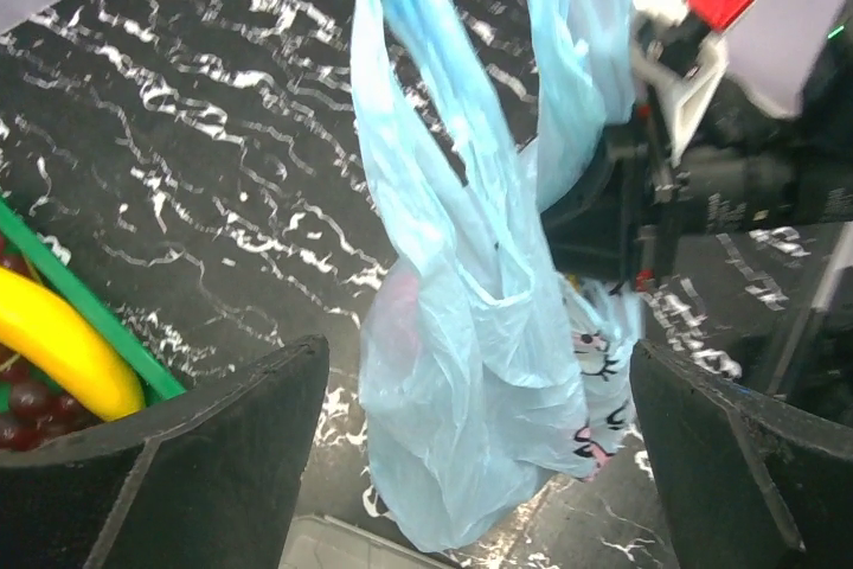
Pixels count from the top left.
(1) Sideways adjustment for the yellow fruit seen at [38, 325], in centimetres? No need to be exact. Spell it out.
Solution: twenty-six centimetres left
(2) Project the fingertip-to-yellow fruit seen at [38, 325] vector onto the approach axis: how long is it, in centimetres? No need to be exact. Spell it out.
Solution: nine centimetres
